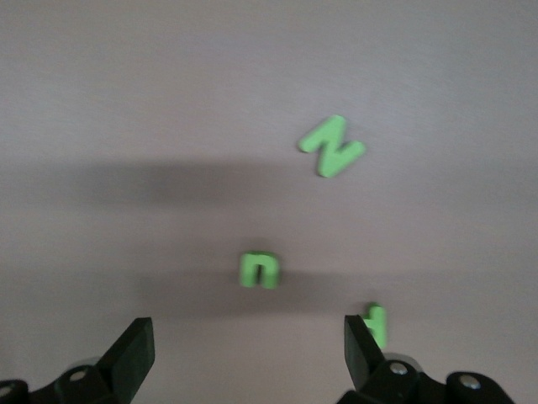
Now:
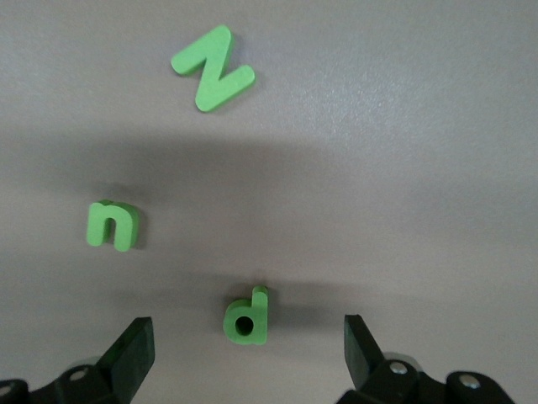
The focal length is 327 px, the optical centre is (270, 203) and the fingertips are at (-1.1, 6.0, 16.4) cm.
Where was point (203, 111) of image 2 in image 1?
[325, 176]
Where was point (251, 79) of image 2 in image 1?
[363, 151]
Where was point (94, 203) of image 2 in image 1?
[245, 254]
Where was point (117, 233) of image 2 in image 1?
[265, 275]
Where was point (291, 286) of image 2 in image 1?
[398, 300]
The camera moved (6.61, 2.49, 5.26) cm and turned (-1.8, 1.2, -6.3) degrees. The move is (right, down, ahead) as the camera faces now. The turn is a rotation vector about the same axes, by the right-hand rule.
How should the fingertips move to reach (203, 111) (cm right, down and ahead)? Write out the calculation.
In image 1: (325, 176)
Lens distortion: small
Corrected for the turn = (325, 176) rotated by (1.8, -1.2, 6.3) degrees = (321, 172)
Parallax in x = 321 - 203 = 118 px
Pixels from centre = 321 - 270 = 51 px
Depth = (focal length × move right - pixels from centre × move ahead) / parallax = (327 × 6.61 - 51 × 5.26) / 118 = (2161.47 - 268.26) / 118 = 1893.21 / 118 = 16.0 cm
Right of the camera = (x - centre x) × depth / focal length = (203 - 270) × 16.0 / 327 = -3.3 cm
Down from the camera = (y - centre y) × depth / focal length = (111 - 203) × 16.0 / 327 = -4.5 cm
From the fingertips = (right, down, depth) - fingertips = (-3.3, -4.5, 16.0) - (-1.1, 6.0, 16.4) = (-2.2, -10.5, -0.4) cm
Between the fingers? no
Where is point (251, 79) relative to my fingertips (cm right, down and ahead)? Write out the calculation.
In image 1: (363, 151)
Lens distortion: small
Corrected for the turn = (363, 151) rotated by (1.8, -1.2, 6.3) degrees = (362, 151)
Parallax in x = 362 - 251 = 111 px
Pixels from centre = 362 - 270 = 92 px
Depth = (focal length × move right - pixels from centre × move ahead) / parallax = (327 × 6.61 - 92 × 5.26) / 111 = (2161.47 - 483.92) / 111 = 1677.55 / 111 = 15.1 cm
Right of the camera = (x - centre x) × depth / focal length = (251 - 270) × 15.1 / 327 = -0.9 cm
Down from the camera = (y - centre y) × depth / focal length = (79 - 203) × 15.1 / 327 = -5.7 cm
From the fingertips = (right, down, depth) - fingertips = (-0.9, -5.7, 15.1) - (-1.1, 6.0, 16.4) = (0.2, -11.7, -1.3) cm
Between the fingers? no
